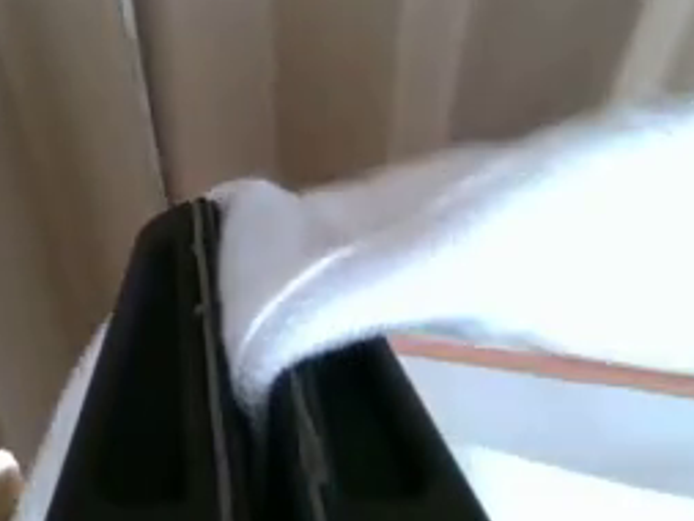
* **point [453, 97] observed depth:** 31.1 inches
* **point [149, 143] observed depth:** 29.5 inches
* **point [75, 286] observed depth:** 35.2 inches
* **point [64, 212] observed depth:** 31.5 inches
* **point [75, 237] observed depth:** 32.6 inches
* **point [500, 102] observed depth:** 31.7 inches
